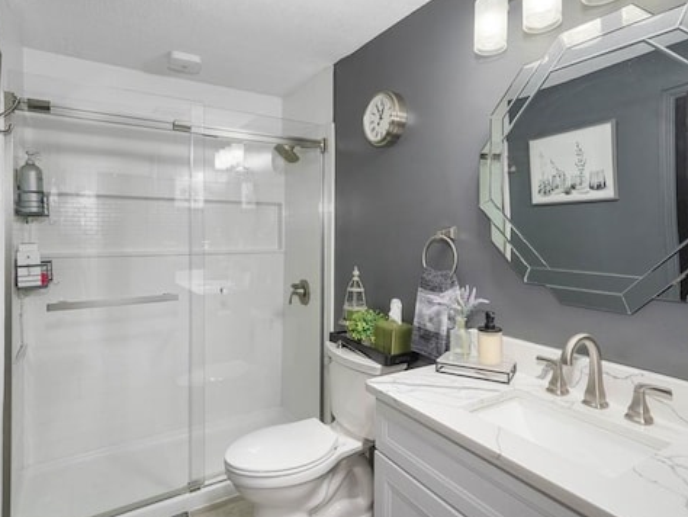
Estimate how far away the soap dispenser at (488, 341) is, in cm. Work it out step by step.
Endpoints: (490, 310), (490, 365)
True span ≈ 18.3 cm
Span in the image = 365 − 310 = 55 px
Focal length ≈ 430 px
Depth = focal length × true span ÷ span in the image = 430 × 18.3 ÷ 55 = 143.1 cm
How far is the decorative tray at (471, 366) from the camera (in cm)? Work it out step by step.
Endpoints: (435, 361), (515, 373)
True span ≈ 26.5 cm
Span in the image = √((515 − 435)² + (373 − 361)²) = 81 px
Depth = focal length × true span ÷ span in the image = 430 × 26.5 ÷ 81 = 140.7 cm
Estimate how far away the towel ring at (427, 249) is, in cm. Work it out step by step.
Endpoints: (450, 236), (450, 273)
True span ≈ 14.9 cm
Span in the image = 273 − 236 = 37 px
Depth = focal length × true span ÷ span in the image = 430 × 14.9 ÷ 37 = 173.2 cm
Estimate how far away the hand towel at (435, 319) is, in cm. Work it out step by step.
Endpoints: (440, 270), (426, 357)
True span ≈ 35.1 cm
Span in the image = √((440 − 426)² + (357 − 270)²) = 88 px
Depth = focal length × true span ÷ span in the image = 430 × 35.1 ÷ 88 = 171.5 cm
